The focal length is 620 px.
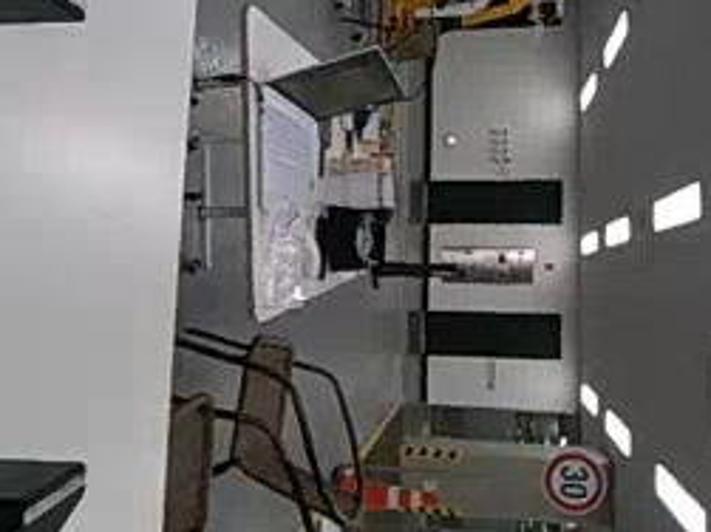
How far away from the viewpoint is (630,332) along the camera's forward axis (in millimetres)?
6554

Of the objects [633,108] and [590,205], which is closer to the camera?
[633,108]

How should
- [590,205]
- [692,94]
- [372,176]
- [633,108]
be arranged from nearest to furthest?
[372,176]
[692,94]
[633,108]
[590,205]

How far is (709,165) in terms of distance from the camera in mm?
4268

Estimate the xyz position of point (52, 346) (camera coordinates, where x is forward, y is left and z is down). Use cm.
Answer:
(48.1, 23.1, 6.1)

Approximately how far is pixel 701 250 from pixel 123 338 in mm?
4759

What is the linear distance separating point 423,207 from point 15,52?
385.09 inches

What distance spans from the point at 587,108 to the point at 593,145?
845mm

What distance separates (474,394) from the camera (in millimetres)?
10044

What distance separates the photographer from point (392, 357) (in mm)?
7941

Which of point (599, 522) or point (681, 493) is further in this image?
point (599, 522)

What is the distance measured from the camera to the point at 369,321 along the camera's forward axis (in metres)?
6.54

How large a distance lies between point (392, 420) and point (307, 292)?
6.68 metres

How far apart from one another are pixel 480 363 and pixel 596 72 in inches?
190.61

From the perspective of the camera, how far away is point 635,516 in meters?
6.19

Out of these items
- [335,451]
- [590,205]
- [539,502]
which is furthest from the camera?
[590,205]

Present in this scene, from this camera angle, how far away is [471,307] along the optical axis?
10.08m

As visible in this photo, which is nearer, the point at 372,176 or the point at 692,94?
the point at 372,176

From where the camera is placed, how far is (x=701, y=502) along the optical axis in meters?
4.40

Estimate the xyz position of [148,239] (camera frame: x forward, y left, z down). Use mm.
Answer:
(600, 199, -27)

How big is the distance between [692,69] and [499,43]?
18.527ft

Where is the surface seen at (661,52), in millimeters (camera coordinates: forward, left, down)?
(5423, -2807, -1966)

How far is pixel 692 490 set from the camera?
15.017ft
